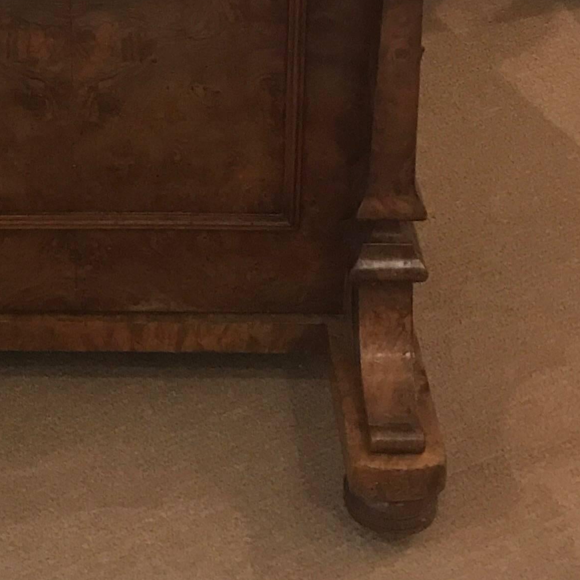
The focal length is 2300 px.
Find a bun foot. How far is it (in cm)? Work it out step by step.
Pixel: (391, 514)
Endpoints: (347, 508), (432, 519)
Size in pixels = √((432 − 347)² + (519 − 508)²) = 86 px
Actual size ≈ 6.1 cm
Depth = focal length × actual size ÷ size in pixels = 2300 × 6.1 ÷ 86 = 163.1 cm
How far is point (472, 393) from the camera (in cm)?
179.6
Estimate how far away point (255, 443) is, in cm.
175.2
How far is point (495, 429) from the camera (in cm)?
175.6
